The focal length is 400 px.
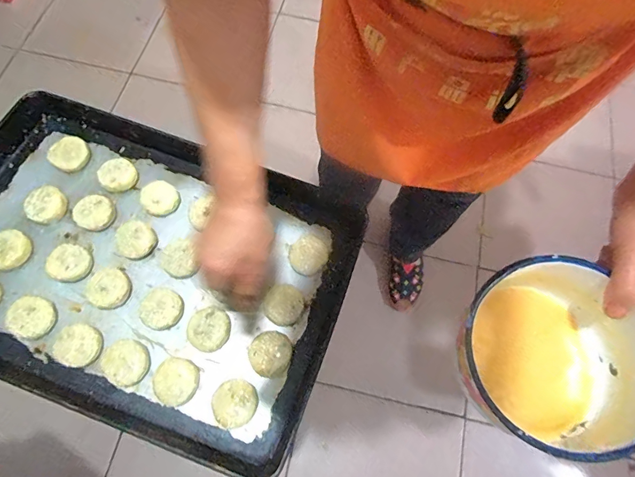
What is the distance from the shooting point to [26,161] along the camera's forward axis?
25.81 inches

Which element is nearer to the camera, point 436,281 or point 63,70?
point 436,281

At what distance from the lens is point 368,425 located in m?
1.034

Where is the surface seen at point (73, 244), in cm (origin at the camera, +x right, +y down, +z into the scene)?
(-36.8, 0.9, 60.5)

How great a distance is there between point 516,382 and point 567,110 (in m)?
0.296

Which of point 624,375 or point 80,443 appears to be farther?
point 80,443

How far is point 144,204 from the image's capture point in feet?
2.054

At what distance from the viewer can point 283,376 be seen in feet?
1.829

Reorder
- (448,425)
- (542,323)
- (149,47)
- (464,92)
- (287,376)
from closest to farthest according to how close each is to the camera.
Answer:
1. (542,323)
2. (464,92)
3. (287,376)
4. (448,425)
5. (149,47)

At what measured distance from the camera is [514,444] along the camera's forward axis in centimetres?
111.7

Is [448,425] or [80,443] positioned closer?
[80,443]

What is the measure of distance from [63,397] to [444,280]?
0.955m

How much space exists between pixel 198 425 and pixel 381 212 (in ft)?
2.401

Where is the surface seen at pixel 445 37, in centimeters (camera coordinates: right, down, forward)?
(11.7, -18.4, 36.7)

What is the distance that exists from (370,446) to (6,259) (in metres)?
0.885

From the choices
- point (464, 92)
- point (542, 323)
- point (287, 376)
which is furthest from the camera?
point (287, 376)

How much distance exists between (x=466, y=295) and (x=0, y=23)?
167.8 centimetres

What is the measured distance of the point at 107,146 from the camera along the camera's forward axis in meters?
0.680

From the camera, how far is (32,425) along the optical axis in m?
0.906

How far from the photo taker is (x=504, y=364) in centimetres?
38.6

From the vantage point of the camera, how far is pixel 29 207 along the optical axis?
1.996 feet

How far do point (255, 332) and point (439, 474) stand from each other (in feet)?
2.291

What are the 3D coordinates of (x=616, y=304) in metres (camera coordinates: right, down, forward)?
(0.237, 0.052, 0.319)
